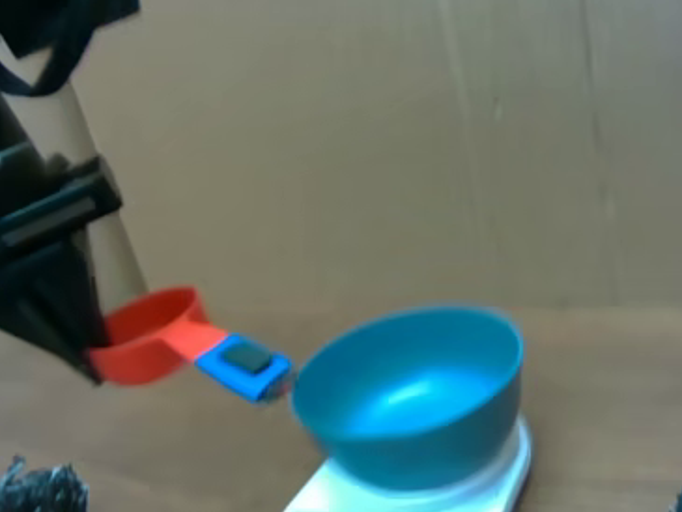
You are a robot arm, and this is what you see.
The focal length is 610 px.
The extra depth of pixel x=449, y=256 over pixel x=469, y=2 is 126 mm.
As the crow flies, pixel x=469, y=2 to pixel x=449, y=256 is 279 mm.
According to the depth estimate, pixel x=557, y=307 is 660 mm from the camera.
